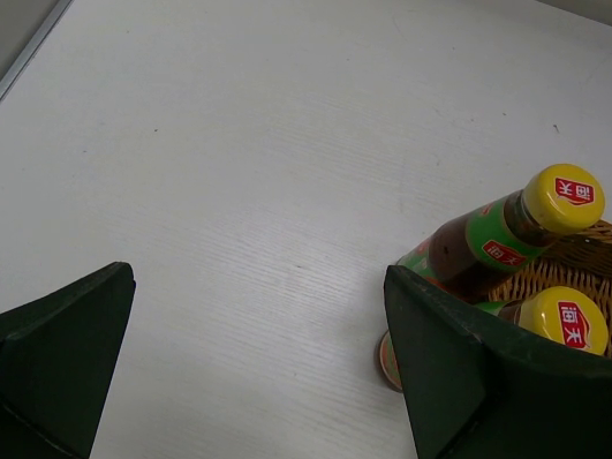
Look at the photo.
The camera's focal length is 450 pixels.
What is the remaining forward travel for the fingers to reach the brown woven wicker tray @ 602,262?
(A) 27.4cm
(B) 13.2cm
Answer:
B
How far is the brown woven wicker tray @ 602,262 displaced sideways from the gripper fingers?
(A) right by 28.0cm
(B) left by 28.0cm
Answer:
A
